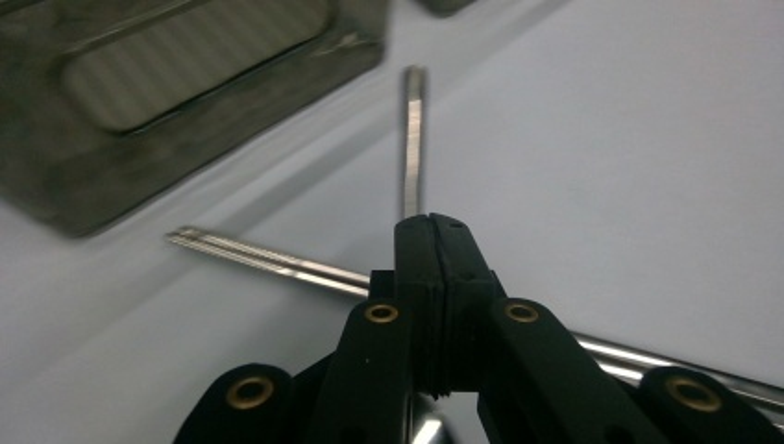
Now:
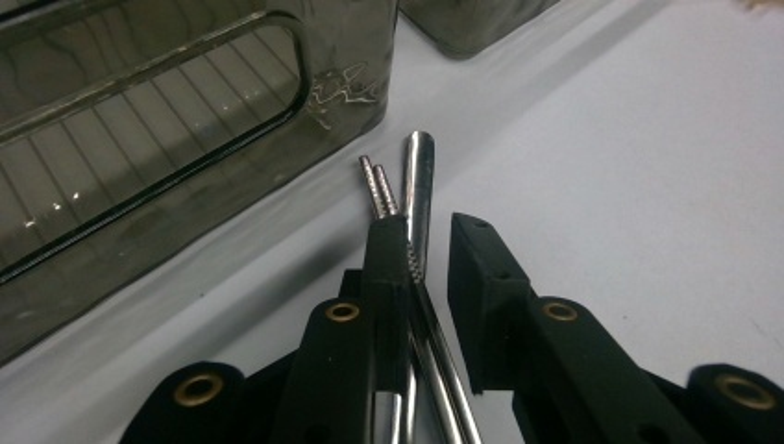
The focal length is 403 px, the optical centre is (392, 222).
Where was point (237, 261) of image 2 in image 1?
[277, 161]
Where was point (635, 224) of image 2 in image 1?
[586, 130]
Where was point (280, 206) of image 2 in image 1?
[307, 123]
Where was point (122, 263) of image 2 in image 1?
[196, 152]
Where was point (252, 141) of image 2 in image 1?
[291, 57]
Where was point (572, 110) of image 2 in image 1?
[535, 50]
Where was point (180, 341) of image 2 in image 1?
[237, 215]
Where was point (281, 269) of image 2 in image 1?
[311, 165]
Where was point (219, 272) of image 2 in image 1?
[263, 169]
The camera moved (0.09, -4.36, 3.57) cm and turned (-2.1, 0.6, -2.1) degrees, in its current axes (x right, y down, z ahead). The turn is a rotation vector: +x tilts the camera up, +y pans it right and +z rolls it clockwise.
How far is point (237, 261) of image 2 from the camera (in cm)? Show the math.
Match in image 1: (277, 161)
Lens distortion: small
Without the rotation = (277, 161) rotated by (2.1, -0.6, 2.1) degrees = (274, 141)
Shift in y = 141 − 261 = -120 px
Pixels from centre = 141 − 222 = -81 px
Depth = (focal length × move down − pixels from centre × move ahead) ÷ shift = (403 × (-4.36) − (-81) × 3.57) ÷ (-120) = (-1757.08 − (-289.17)) ÷ (-120) = -1467.91 ÷ (-120) = 12.2 cm
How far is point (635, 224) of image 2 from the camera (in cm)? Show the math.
Match in image 1: (586, 130)
Lens distortion: small
Without the rotation = (586, 130) rotated by (2.1, -0.6, 2.1) degrees = (586, 122)
Shift in y = 122 − 224 = -102 px
Pixels from centre = 122 − 222 = -100 px
Depth = (focal length × move down − pixels from centre × move ahead) ÷ shift = (403 × (-4.36) − (-100) × 3.57) ÷ (-102) = (-1757.08 − (-357)) ÷ (-102) = -1400.08 ÷ (-102) = 13.7 cm
